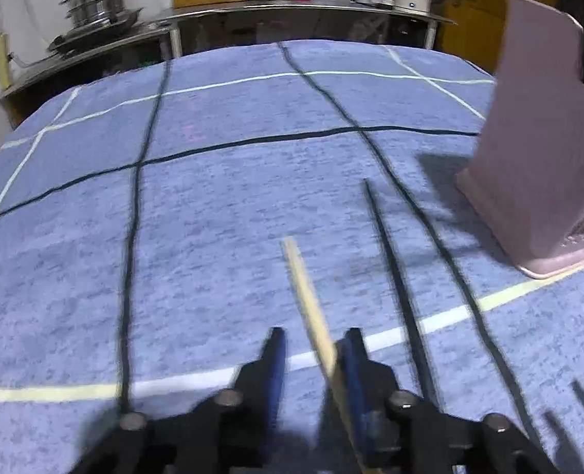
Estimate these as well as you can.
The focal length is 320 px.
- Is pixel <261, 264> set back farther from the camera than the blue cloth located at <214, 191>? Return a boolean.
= false
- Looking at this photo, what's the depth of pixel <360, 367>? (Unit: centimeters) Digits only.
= 9.2
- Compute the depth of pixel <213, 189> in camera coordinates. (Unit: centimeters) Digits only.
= 18.9
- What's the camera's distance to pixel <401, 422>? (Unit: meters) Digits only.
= 0.067
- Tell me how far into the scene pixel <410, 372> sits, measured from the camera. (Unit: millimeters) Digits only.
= 113
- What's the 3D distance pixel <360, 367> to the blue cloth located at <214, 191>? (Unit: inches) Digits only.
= 5.4
